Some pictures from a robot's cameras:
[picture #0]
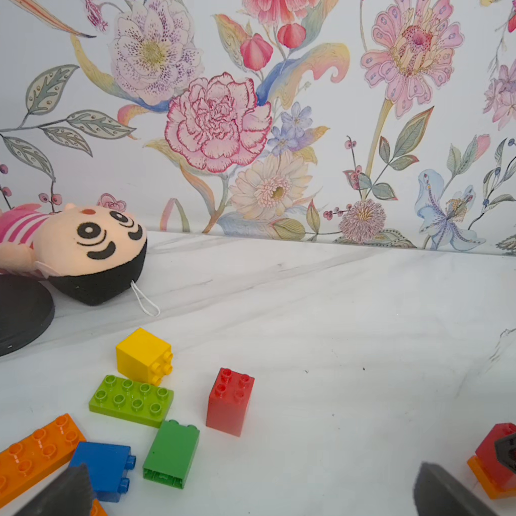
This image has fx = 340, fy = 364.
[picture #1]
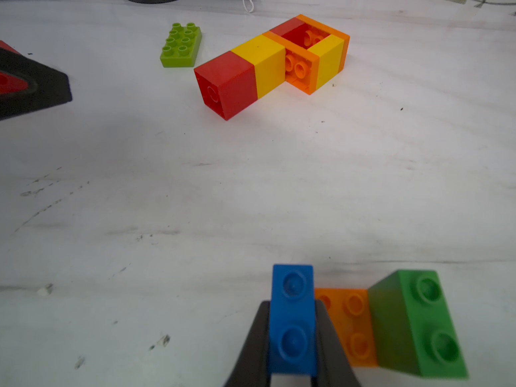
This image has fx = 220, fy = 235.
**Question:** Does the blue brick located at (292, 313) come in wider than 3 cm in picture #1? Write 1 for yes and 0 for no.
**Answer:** 0

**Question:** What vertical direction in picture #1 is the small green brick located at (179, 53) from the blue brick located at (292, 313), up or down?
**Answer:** up

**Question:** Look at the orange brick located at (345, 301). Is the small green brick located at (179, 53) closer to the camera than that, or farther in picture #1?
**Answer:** farther

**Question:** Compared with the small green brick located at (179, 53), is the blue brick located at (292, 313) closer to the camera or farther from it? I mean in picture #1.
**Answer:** closer

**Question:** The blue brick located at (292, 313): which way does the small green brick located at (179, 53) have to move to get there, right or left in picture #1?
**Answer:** right

